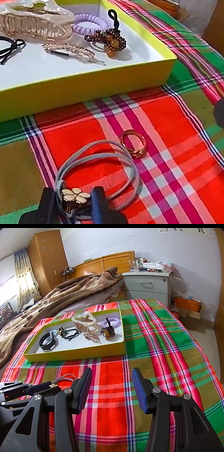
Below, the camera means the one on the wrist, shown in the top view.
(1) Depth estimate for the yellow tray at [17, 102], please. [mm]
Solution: About 136 mm
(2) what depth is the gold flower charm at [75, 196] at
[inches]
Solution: About 4.4 in
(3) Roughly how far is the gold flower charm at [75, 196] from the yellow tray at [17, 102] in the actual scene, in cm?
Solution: About 7.2 cm
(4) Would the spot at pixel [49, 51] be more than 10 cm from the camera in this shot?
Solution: Yes
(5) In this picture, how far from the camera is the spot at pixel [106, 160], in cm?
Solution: About 14.6 cm
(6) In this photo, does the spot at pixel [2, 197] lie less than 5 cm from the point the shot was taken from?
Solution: No
